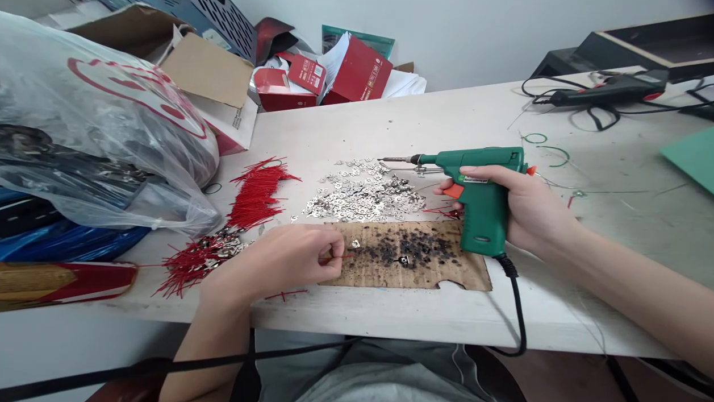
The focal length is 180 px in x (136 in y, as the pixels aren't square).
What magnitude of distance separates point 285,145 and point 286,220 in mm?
233

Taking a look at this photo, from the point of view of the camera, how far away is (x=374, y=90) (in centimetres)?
81.5

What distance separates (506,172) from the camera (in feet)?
0.567

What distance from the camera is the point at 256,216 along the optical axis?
30.6 cm

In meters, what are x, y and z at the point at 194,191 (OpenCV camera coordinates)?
(-0.227, -0.017, 0.256)

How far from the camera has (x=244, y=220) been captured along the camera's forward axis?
1.002 ft

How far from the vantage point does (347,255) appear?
0.244 meters

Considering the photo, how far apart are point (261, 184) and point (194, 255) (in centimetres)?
17.0

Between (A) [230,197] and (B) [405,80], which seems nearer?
(A) [230,197]

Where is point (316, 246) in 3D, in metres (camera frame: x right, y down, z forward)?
(-0.041, 0.062, 0.186)

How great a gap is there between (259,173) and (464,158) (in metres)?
0.331

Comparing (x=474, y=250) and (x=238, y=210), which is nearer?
(x=474, y=250)

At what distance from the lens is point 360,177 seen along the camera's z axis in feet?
1.053

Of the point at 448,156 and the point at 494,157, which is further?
the point at 448,156

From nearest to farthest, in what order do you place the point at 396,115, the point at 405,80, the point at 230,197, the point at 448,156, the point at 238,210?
the point at 448,156
the point at 238,210
the point at 230,197
the point at 396,115
the point at 405,80

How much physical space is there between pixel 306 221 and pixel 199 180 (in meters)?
0.183

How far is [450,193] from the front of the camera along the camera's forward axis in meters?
0.225

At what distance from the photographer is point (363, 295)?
22.1cm

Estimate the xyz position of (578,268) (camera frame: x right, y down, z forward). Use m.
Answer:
(0.196, 0.080, 0.158)

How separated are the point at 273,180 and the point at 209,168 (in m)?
0.094

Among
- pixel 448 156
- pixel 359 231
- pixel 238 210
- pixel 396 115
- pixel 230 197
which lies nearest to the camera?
pixel 448 156

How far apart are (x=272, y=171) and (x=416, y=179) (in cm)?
26.1

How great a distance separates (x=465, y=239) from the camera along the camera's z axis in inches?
7.99
